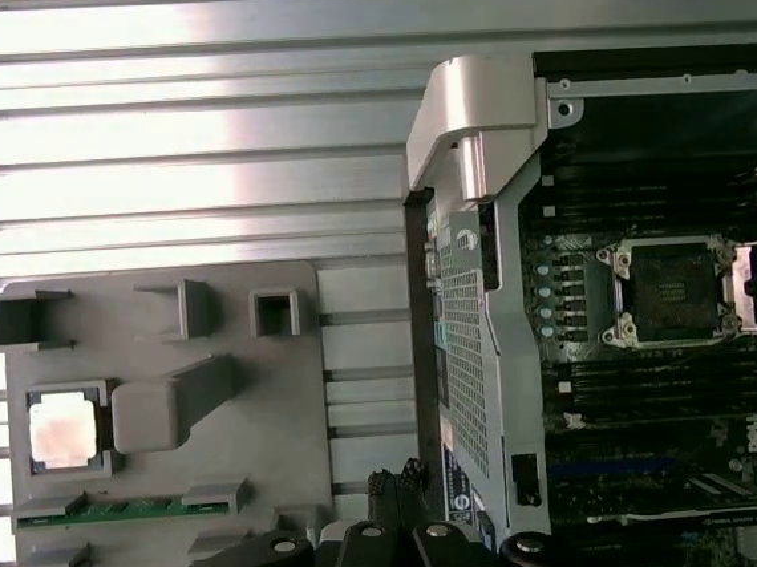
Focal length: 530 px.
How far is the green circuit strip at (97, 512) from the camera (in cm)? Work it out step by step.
Real size: about 13.1 cm
Endpoints: (18, 519), (221, 503)
Size in pixels = sqrt((221 - 18)^2 + (519 - 503)^2) = 204 px
Depth = focal length * real size / size in pixels = 530 * 13.1 / 204 = 34.0 cm
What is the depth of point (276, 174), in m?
0.375
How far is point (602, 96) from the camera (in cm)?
21.0
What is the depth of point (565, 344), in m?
0.357
